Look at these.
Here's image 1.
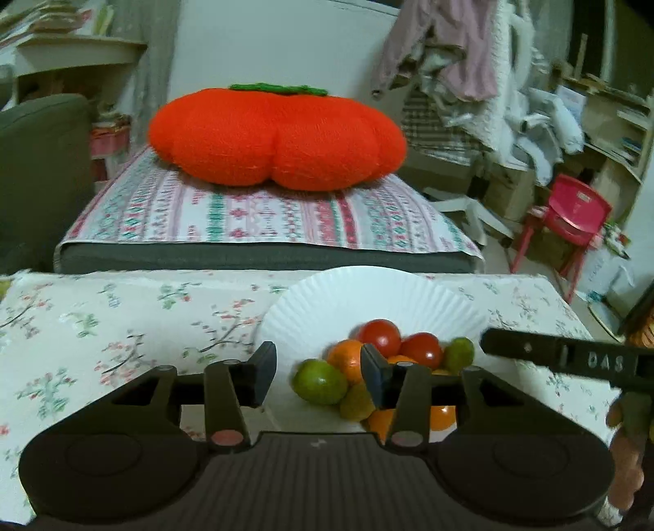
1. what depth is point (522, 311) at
roughly 36.4 centimeters
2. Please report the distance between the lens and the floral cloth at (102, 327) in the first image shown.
roughly 21.0 centimeters
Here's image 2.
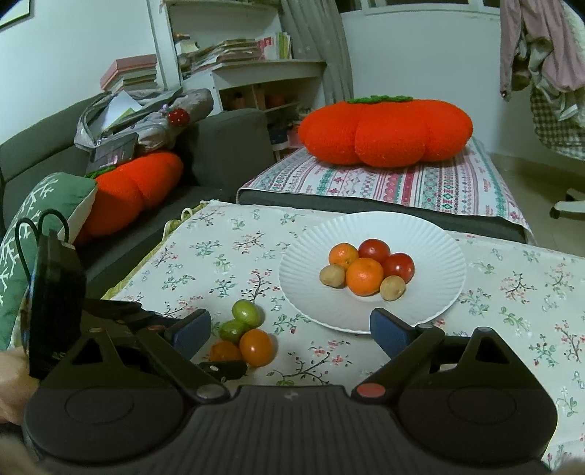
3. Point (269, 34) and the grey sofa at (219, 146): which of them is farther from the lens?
point (269, 34)
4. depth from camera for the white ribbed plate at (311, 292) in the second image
roughly 29.0 centimeters
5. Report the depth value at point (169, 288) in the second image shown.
roughly 37.6 centimeters
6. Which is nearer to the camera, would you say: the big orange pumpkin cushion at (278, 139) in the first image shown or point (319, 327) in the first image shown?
point (319, 327) in the first image shown
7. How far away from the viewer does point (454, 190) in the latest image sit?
roughly 37.2 centimeters
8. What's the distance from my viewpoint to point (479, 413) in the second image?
roughly 4.0 centimeters
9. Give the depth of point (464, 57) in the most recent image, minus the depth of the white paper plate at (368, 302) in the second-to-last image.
82.7 centimeters
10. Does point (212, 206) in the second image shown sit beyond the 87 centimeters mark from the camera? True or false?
false
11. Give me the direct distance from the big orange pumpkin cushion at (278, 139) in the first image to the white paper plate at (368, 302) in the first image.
roughly 18.9 centimeters
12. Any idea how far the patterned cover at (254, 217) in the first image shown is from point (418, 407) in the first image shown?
roughly 28.7 centimeters
